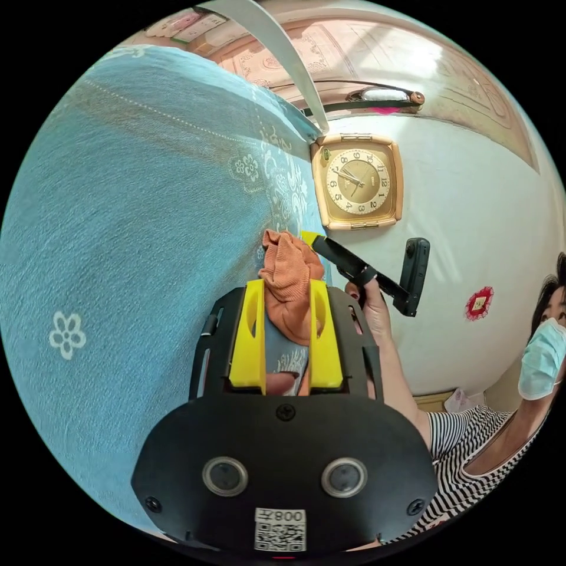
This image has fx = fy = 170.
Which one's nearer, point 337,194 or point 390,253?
Point 337,194

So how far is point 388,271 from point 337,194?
23.2 inches

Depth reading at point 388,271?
37.1 inches

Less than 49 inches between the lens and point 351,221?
Yep

